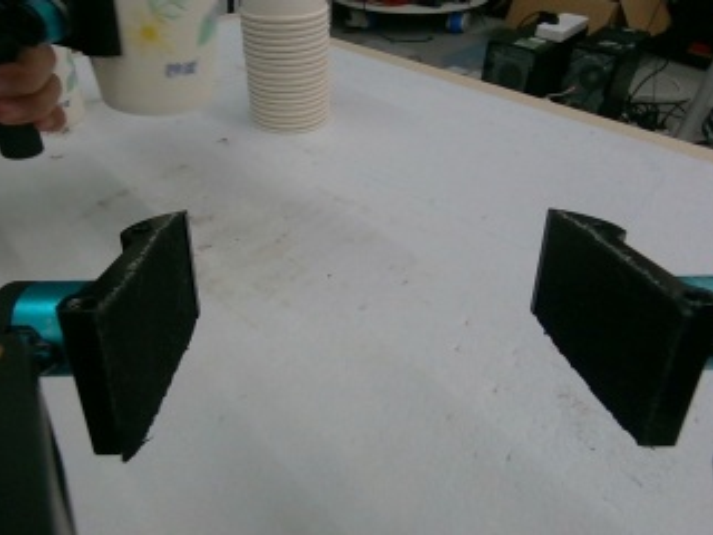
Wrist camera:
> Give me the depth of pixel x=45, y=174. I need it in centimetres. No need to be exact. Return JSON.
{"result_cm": 36}
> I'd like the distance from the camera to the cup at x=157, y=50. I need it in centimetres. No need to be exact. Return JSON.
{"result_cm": 19}
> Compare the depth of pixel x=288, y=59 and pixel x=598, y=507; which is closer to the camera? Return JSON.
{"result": "pixel x=598, y=507"}
